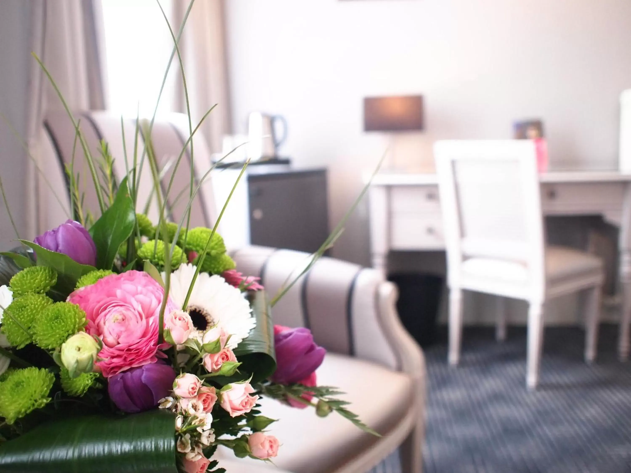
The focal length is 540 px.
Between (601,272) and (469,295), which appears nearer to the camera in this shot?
(601,272)

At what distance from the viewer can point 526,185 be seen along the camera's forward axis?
5.50 ft

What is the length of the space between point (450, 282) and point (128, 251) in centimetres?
165

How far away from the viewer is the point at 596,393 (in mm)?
1761

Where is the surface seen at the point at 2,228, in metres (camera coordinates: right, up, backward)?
(-0.64, 0.02, -1.10)

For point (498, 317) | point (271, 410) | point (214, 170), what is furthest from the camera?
point (498, 317)

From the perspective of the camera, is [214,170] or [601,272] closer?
[214,170]

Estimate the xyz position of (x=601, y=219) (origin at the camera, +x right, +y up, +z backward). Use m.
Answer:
(1.24, 0.07, -2.32)

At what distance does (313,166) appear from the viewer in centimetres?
245

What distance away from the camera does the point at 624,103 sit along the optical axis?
220cm

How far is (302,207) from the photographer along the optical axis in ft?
6.48

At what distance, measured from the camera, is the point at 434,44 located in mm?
2312

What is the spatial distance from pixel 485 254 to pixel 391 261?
0.68 metres

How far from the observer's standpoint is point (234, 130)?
2.44m

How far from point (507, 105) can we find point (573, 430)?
1.37 m

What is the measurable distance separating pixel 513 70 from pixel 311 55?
0.87 metres

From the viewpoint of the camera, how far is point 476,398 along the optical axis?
5.77 feet

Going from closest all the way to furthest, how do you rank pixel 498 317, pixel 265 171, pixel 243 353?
1. pixel 243 353
2. pixel 265 171
3. pixel 498 317

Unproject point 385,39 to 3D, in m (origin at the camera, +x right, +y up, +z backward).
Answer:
(0.30, 0.85, -2.33)

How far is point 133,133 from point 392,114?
4.30 feet

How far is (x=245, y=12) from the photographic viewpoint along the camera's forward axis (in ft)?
7.76

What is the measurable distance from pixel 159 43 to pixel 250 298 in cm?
152

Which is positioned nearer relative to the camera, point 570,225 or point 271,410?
point 271,410
